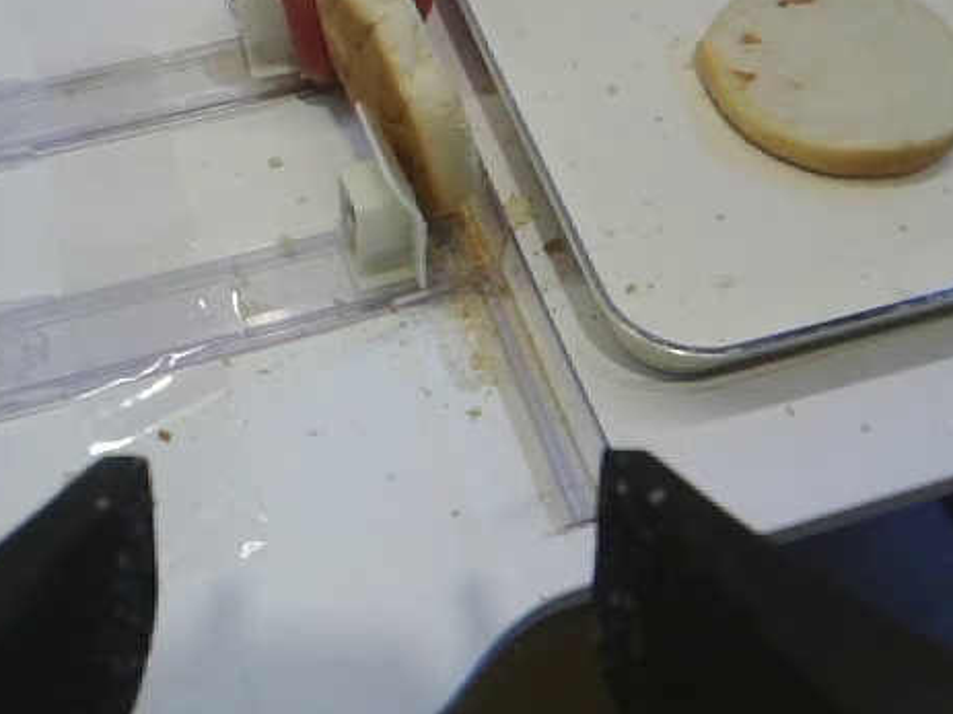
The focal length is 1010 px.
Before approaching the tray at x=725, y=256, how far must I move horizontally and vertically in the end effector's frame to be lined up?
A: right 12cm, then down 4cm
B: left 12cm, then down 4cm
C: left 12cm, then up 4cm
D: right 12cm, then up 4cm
A
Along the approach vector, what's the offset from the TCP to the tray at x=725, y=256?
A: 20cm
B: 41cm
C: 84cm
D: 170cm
A
